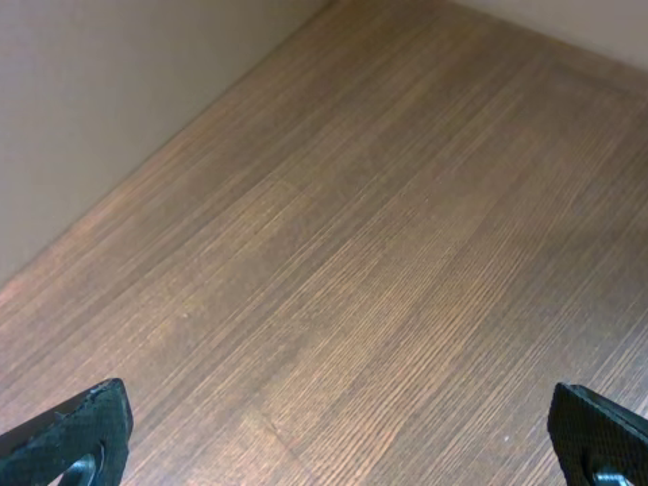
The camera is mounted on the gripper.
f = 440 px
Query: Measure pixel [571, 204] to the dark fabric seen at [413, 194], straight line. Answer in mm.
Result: no dark fabric visible
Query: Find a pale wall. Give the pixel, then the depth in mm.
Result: [60, 123], 415 mm
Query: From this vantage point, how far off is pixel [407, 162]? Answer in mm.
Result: 432
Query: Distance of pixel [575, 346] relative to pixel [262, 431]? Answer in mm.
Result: 247
